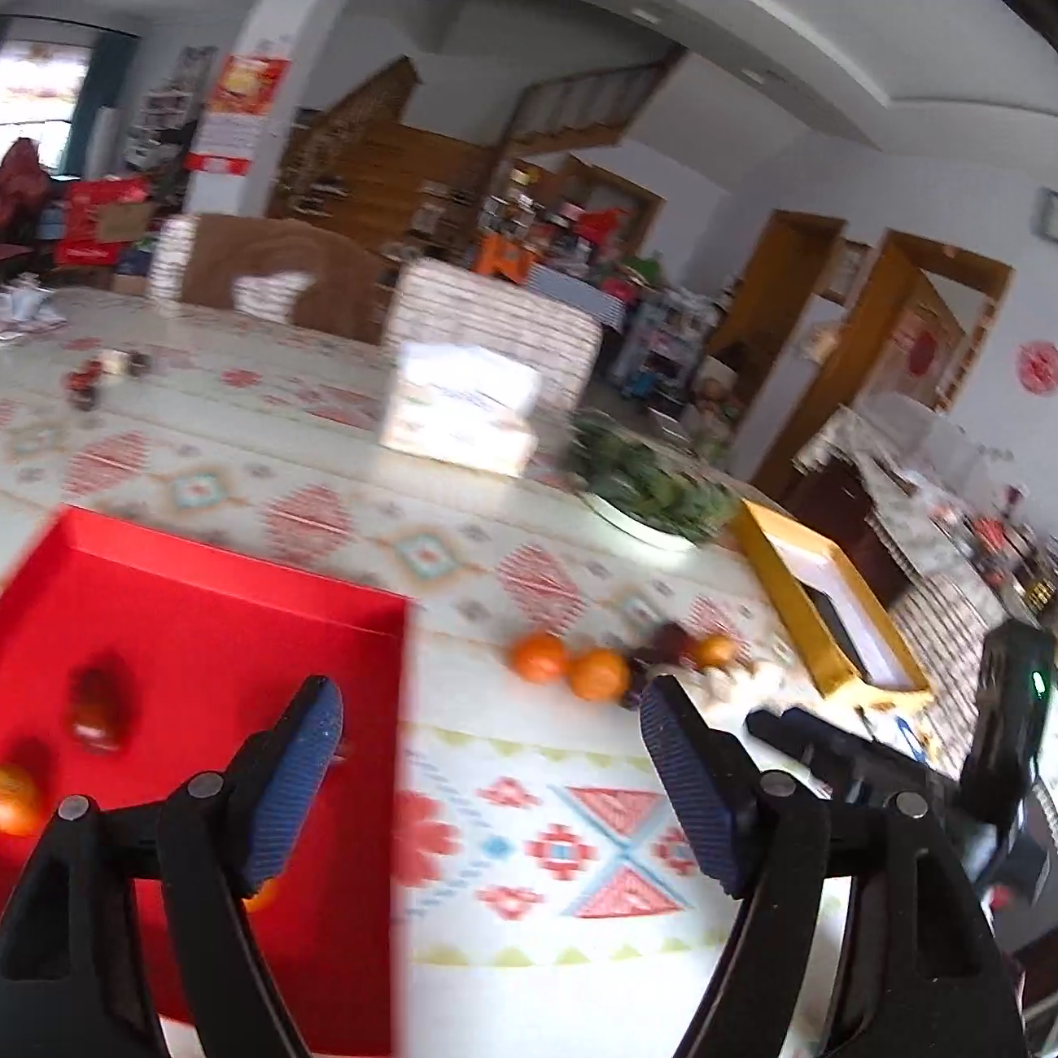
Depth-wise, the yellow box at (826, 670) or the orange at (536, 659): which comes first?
The orange

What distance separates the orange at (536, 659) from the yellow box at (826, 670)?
Around 33.4 cm

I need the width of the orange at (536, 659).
Around 3.3 cm

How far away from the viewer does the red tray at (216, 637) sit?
Around 24.2 cm

